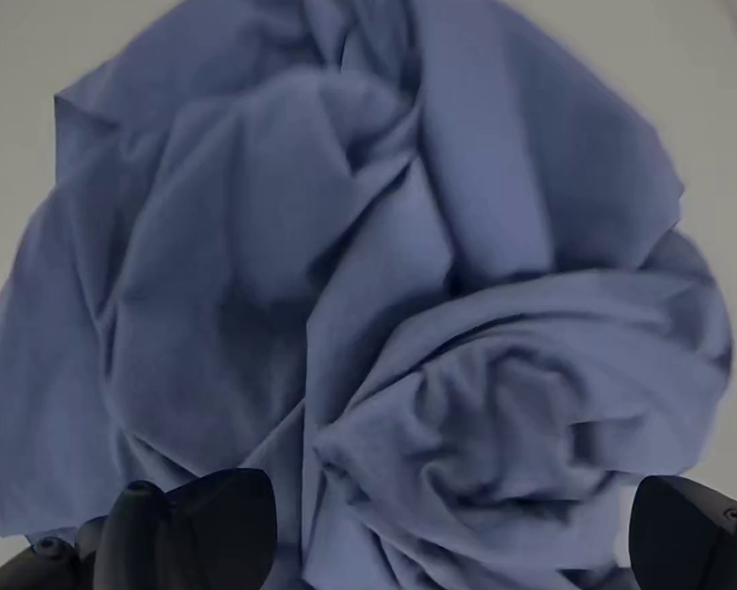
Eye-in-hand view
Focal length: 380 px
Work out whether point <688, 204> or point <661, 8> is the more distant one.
point <661, 8>
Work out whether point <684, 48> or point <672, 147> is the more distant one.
point <684, 48>
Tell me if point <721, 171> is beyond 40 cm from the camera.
nope
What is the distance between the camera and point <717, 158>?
around 22.6 cm
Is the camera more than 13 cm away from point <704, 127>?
yep
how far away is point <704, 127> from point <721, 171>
around 4.5 cm
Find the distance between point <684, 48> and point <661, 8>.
around 6.0 cm
